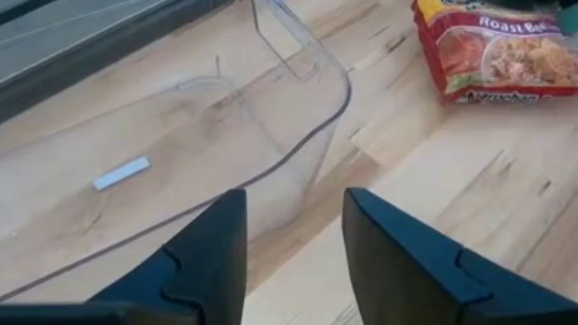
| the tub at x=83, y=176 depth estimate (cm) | 32.2 |
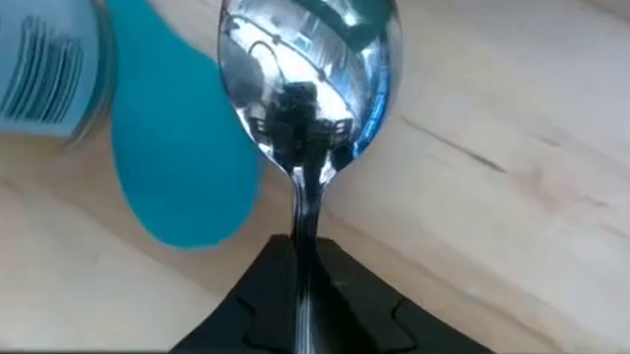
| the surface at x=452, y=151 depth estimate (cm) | 12.4 |
